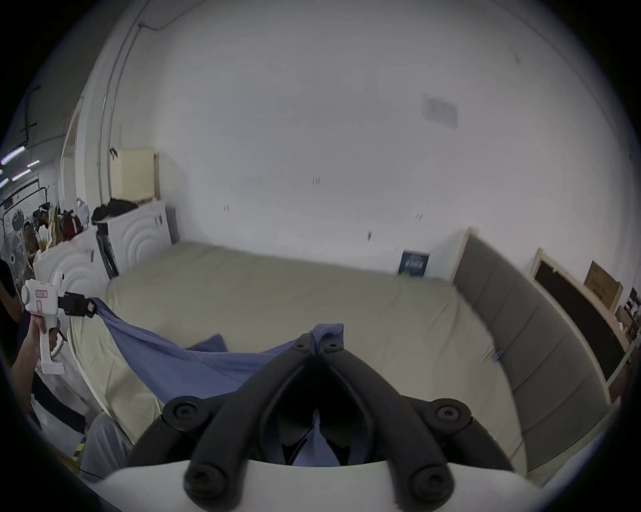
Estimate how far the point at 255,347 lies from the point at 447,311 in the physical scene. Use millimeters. 848 mm
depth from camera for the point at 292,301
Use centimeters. 82.7 cm
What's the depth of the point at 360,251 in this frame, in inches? 45.0 in
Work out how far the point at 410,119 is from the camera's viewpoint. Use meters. 0.806 m
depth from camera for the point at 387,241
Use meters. 1.100 m
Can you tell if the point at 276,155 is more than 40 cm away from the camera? Yes
